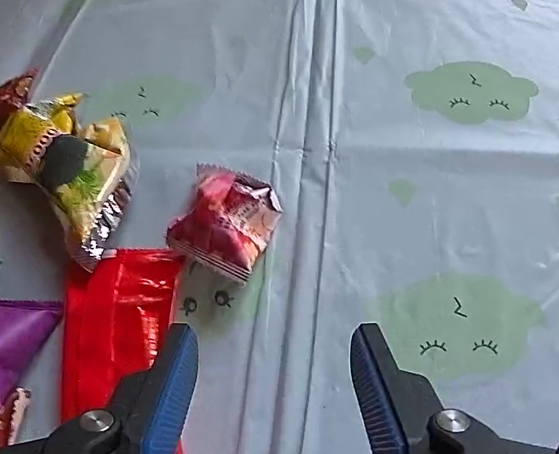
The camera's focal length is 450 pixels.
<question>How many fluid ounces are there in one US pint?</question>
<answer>There are 16 US fluid ounces in one US pint.</answer>
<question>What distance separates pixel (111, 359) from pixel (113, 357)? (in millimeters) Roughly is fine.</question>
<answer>1 mm</answer>
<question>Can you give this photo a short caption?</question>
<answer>Gripper over colorful wrapped packets</answer>
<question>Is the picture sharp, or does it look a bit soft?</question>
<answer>It looks a bit soft, with fine details slightly blurred.</answer>
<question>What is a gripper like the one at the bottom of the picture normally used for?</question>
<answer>It is used for grasping, lifting and moving objects.</answer>
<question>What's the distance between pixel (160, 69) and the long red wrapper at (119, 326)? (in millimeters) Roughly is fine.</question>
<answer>158 mm or so.</answer>
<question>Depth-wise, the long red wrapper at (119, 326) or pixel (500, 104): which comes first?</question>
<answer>The long red wrapper at (119, 326) is the nearer one.</answer>
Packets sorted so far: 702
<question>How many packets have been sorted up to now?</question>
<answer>702 packets</answer>
